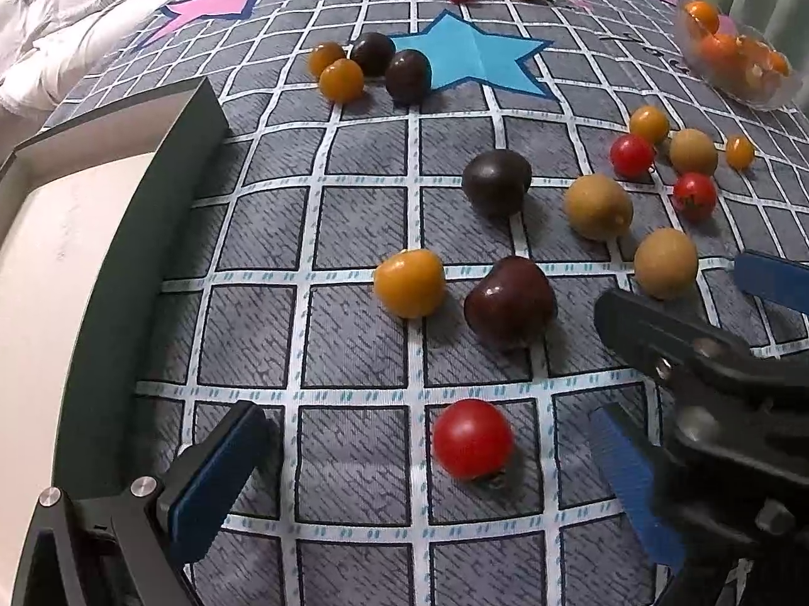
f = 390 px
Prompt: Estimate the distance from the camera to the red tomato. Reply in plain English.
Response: Along the camera's viewing axis, the red tomato is 9.3 centimetres out.

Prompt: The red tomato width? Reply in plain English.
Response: The red tomato is roughly 2.2 centimetres across.

